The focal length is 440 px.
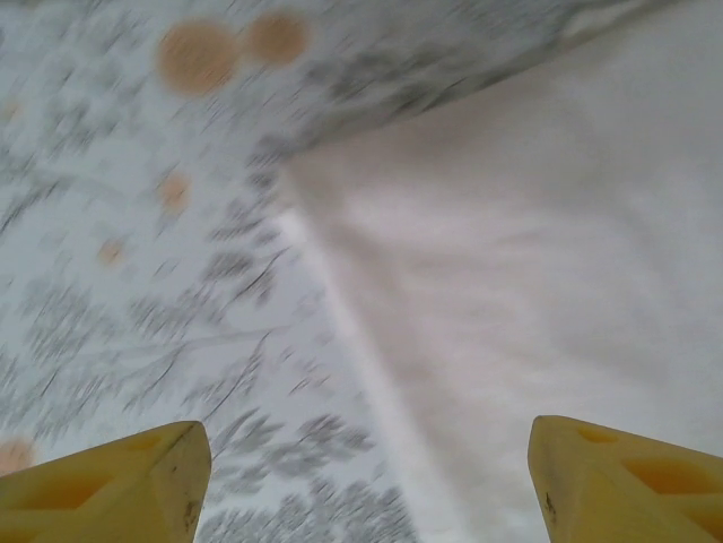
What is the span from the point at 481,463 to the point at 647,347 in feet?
0.303

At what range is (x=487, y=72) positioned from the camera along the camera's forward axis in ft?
0.692

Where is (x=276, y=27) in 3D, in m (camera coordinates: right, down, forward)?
(-0.044, -0.119, 0.215)

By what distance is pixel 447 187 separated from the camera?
0.680ft

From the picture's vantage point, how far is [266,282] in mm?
206

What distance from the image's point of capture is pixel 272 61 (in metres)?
0.214

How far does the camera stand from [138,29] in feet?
0.711

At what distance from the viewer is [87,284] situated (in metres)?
0.209

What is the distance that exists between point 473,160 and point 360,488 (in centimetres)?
16.0

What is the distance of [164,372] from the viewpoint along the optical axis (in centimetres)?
20.5

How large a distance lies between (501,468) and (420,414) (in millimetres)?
43

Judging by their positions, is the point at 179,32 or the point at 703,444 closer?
the point at 703,444

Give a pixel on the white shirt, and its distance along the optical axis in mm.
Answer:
[542, 249], 204 mm

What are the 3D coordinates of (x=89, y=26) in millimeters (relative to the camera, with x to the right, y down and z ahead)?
(-137, -122, 218)

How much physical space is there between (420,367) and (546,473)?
4.54 inches

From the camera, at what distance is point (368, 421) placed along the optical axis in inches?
7.91
